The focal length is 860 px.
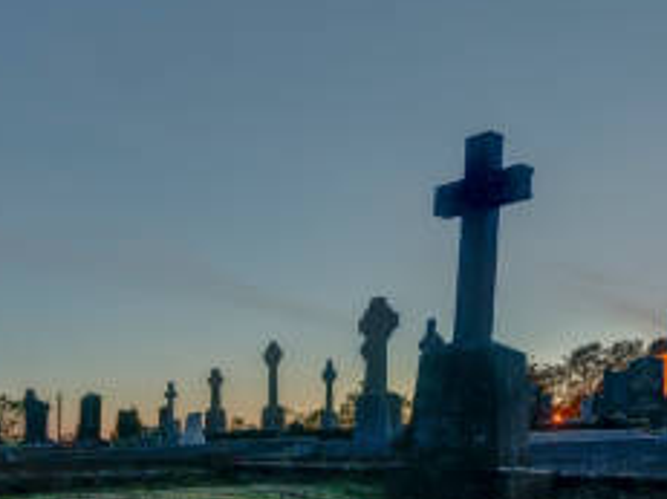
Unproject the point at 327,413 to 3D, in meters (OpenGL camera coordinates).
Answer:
(-0.10, -5.34, -27.29)

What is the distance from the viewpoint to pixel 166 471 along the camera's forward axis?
9112 millimetres

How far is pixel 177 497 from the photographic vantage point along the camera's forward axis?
7000 mm

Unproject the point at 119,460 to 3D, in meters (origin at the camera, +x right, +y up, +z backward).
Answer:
(-3.11, -3.16, -12.82)

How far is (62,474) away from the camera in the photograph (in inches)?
329

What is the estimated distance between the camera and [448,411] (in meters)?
6.60

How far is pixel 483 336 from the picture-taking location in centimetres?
722

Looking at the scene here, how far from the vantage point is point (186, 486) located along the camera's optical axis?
863cm

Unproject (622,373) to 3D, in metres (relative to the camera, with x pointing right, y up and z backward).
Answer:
(9.43, -4.09, -27.07)

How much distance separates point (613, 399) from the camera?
26628 mm

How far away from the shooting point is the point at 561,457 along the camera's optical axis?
1100 cm

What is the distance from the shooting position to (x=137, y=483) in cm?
870
